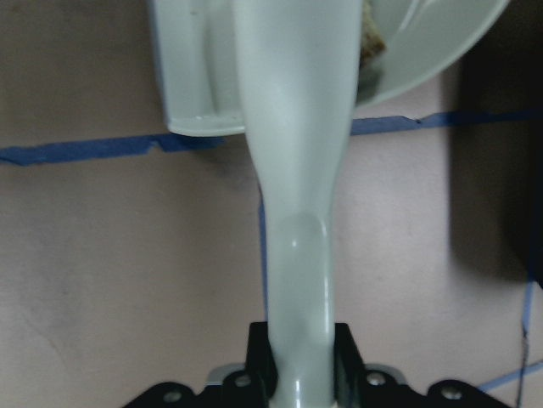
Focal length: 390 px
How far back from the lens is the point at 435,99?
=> around 0.270 metres
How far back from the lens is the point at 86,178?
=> around 0.202 metres
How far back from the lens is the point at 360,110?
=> around 0.251 metres
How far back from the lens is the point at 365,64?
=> around 0.199 metres
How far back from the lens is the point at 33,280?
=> around 0.203 metres
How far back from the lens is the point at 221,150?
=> around 0.224 metres
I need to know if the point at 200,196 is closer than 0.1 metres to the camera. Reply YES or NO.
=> NO
